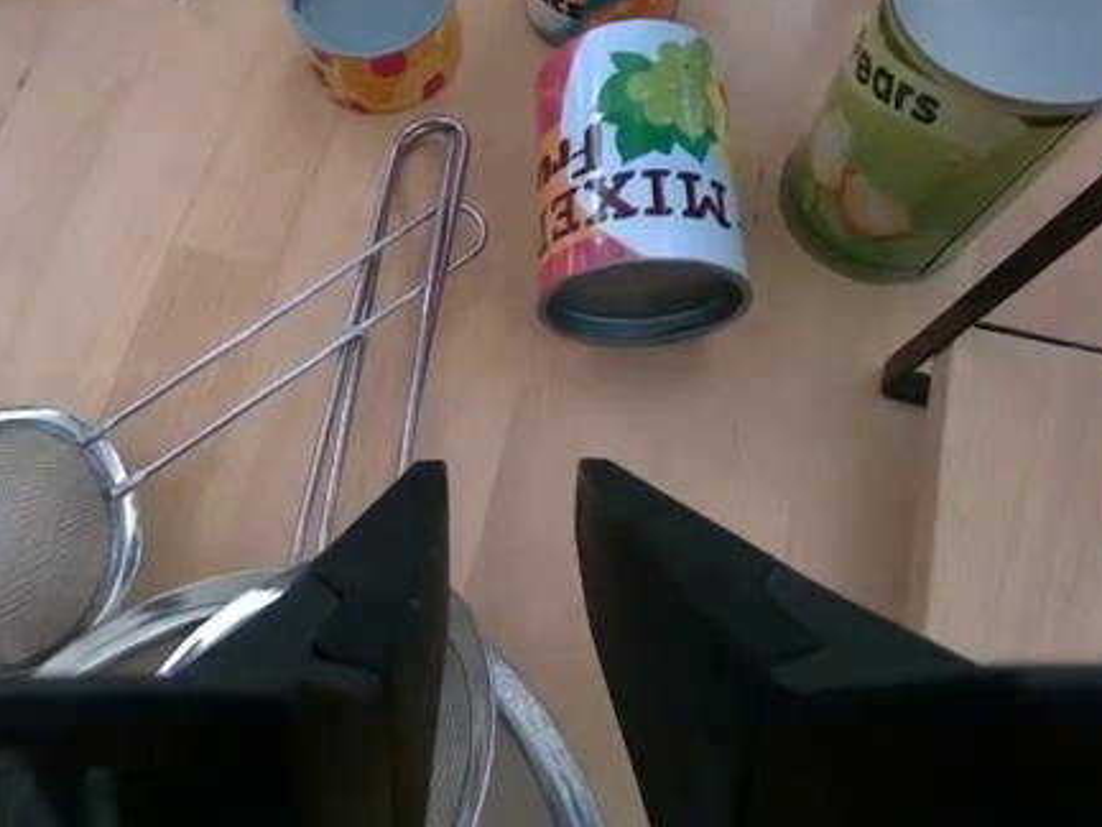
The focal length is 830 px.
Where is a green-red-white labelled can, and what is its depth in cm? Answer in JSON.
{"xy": [644, 269], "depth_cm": 23.5}
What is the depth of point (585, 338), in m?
0.276
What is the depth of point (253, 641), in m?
0.060
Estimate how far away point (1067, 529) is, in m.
0.208
